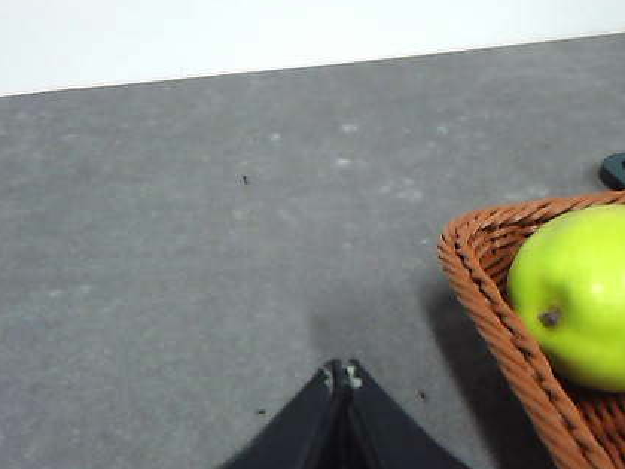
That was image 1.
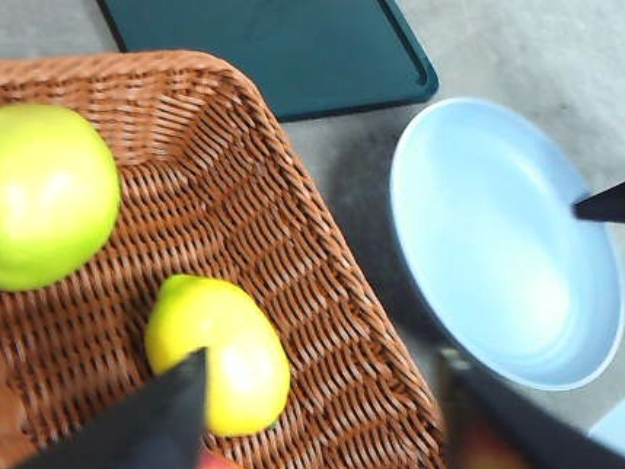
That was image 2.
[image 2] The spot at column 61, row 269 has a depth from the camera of 0.280 m.
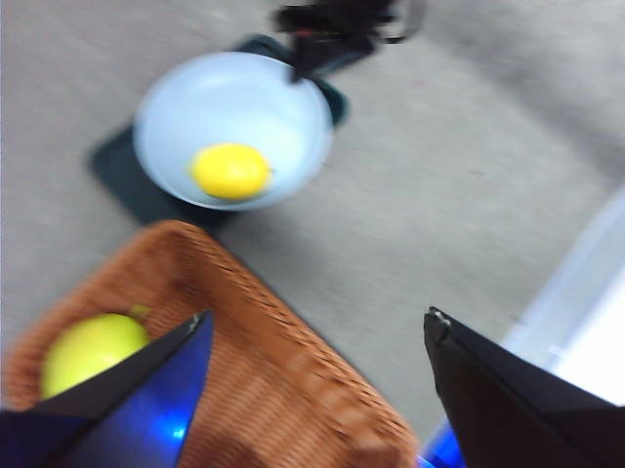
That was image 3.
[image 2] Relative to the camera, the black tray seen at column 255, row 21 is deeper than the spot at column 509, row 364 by 0.067 m.
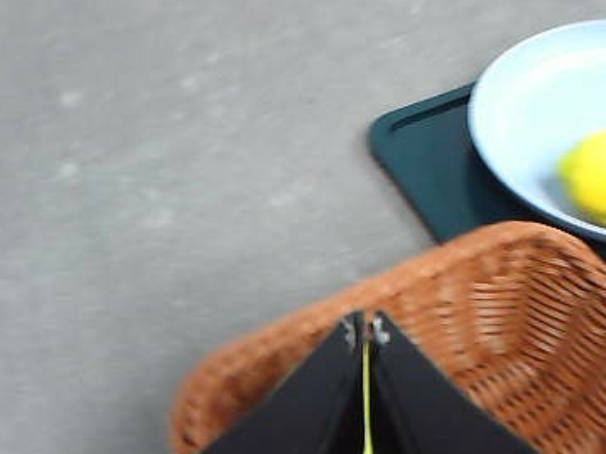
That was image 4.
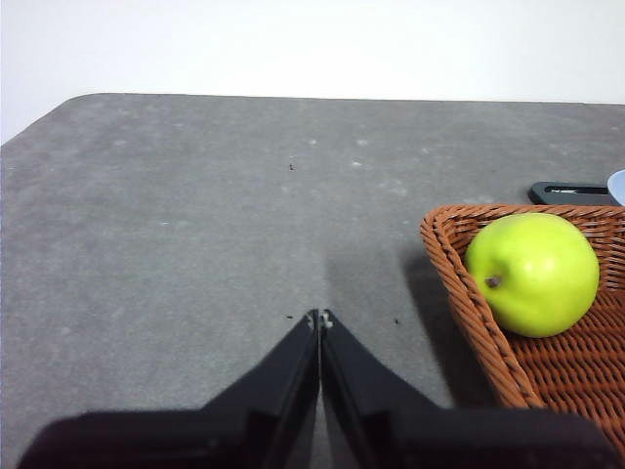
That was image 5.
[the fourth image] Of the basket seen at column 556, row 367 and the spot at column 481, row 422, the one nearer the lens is the spot at column 481, row 422.
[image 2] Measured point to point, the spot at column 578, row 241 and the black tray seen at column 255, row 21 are 0.292 m apart.
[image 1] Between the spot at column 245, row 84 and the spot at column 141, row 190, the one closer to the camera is the spot at column 141, row 190.
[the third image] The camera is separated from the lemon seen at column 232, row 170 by 0.430 m.
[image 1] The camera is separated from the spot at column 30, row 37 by 0.726 m.
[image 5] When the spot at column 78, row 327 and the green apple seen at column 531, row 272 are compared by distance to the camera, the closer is the green apple seen at column 531, row 272.
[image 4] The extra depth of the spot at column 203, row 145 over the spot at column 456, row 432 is 0.421 m.
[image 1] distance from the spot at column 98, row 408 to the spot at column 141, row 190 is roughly 0.234 m
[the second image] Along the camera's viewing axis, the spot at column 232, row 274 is 0.368 m out.
